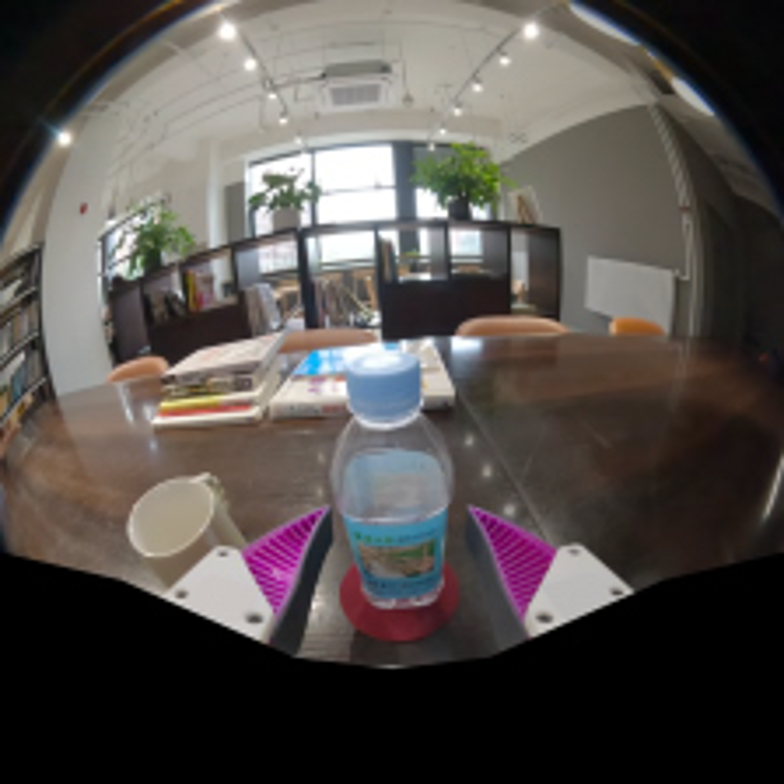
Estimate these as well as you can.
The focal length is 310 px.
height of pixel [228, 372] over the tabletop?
It's 0.066 meters up.
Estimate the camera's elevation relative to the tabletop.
It's 0.217 meters up.
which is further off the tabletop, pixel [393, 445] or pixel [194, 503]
It's pixel [393, 445].
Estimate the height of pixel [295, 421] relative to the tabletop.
Its height is 0.000 meters.
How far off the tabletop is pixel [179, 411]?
It's 0.022 meters up.
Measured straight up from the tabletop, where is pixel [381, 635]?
It's 0.000 meters up.
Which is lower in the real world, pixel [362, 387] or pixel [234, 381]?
It's pixel [234, 381].
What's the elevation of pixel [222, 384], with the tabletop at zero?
It's 0.052 meters up.
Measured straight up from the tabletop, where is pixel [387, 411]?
It's 0.161 meters up.
